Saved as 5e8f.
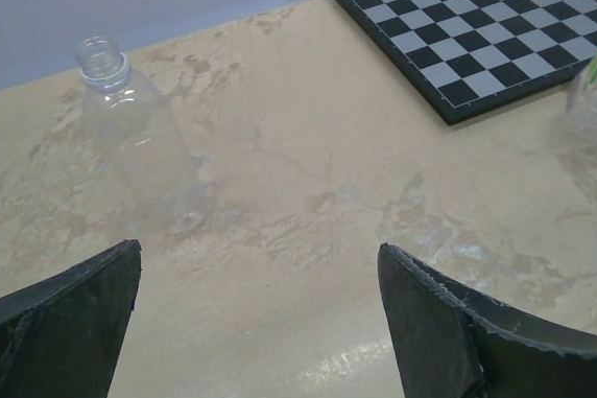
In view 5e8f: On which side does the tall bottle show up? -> left
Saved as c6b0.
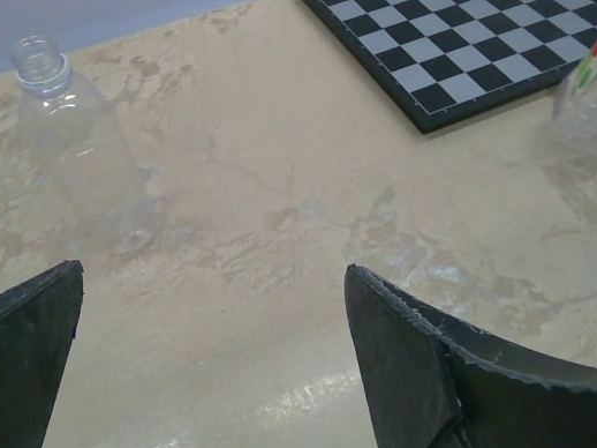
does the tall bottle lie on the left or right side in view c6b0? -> left
